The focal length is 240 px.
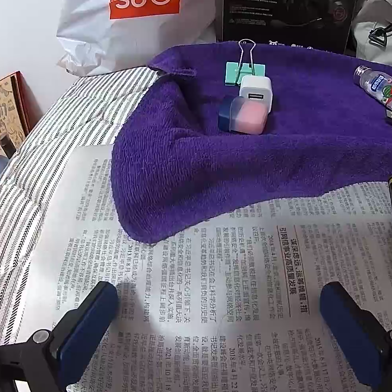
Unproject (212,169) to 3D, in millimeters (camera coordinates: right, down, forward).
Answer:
(8, -13, 121)

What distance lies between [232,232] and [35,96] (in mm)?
642

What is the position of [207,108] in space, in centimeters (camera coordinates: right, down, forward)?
(0.9, -7.8, 20.5)

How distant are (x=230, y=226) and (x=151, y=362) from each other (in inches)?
3.21

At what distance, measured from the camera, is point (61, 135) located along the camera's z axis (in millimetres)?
216

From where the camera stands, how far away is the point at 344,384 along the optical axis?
67 millimetres

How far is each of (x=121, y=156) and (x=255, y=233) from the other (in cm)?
8.2

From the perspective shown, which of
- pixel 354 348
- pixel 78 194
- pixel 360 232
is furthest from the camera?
pixel 78 194

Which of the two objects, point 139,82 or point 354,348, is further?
point 139,82

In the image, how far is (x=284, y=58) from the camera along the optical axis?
258 mm

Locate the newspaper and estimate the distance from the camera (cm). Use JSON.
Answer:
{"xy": [206, 296], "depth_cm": 10.7}

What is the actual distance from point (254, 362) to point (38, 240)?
145 mm

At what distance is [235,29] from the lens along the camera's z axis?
31.0 centimetres

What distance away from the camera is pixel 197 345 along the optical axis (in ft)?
0.298

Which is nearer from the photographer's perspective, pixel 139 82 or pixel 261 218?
pixel 261 218

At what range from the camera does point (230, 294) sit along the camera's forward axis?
0.107 meters

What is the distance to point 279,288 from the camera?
10.7cm

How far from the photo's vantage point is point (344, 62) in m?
0.253
